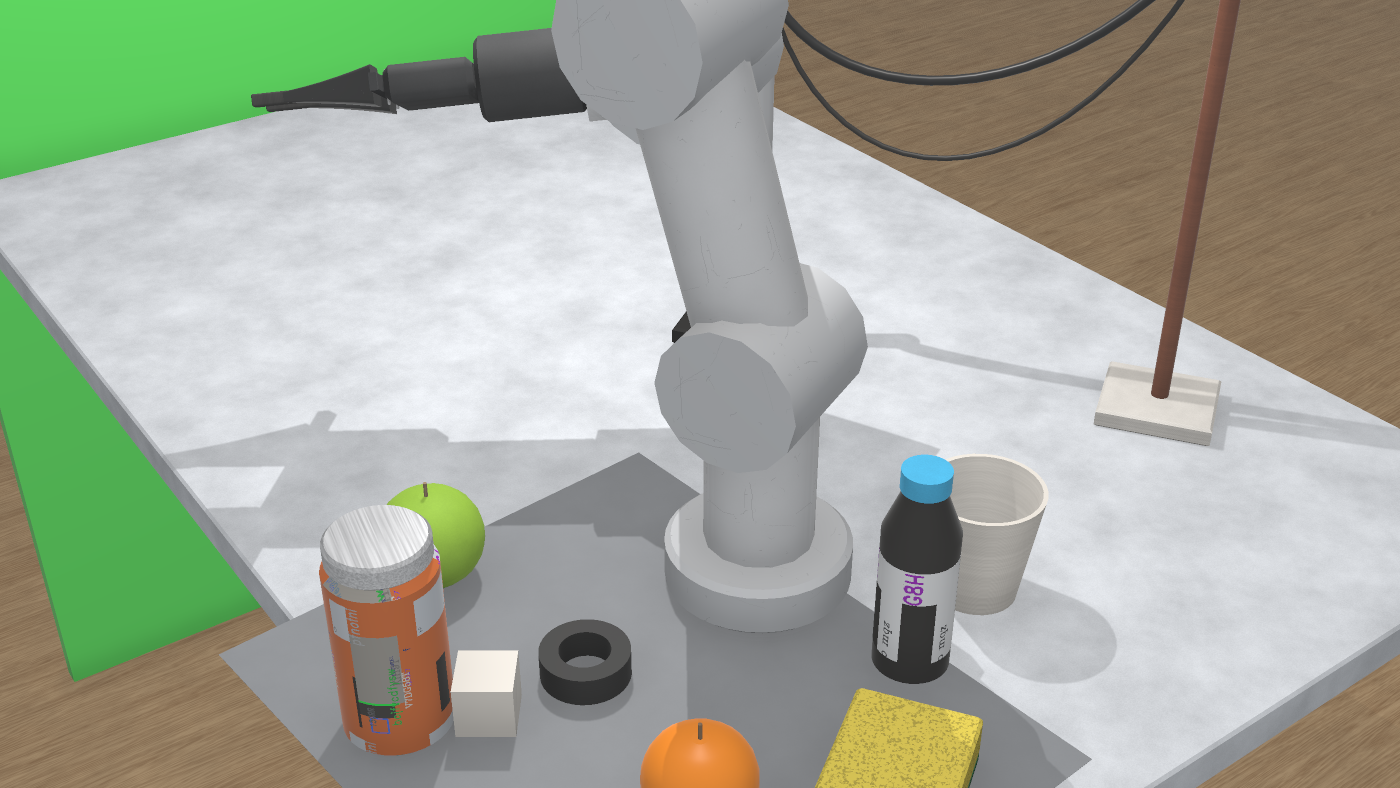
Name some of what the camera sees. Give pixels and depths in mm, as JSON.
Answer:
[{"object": "cube", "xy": [486, 693], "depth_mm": 940}, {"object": "bottle", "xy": [917, 575], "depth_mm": 952}]

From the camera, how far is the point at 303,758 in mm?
1800

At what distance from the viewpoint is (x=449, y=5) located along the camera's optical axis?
1.803 meters

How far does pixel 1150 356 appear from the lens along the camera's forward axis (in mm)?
1319

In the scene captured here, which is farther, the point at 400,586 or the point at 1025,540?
the point at 1025,540

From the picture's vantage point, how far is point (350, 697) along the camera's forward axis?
92.3 cm

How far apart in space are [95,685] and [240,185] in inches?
26.39

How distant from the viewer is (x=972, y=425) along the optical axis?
123.5cm

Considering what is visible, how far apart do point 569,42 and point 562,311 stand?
0.506 metres

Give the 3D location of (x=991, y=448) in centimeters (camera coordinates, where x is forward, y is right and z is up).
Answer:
(120.9, 21.4, -4.0)

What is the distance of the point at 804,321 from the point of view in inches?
37.99

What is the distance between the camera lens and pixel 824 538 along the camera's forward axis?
1061 millimetres

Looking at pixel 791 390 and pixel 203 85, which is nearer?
pixel 791 390

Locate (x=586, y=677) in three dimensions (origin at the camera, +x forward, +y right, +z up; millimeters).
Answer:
(974, -67, -167)

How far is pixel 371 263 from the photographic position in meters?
1.451

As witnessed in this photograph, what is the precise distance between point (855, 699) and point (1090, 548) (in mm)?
252

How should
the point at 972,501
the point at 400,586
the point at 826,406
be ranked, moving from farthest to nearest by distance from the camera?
the point at 972,501 → the point at 826,406 → the point at 400,586

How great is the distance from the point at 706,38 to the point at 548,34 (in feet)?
0.835
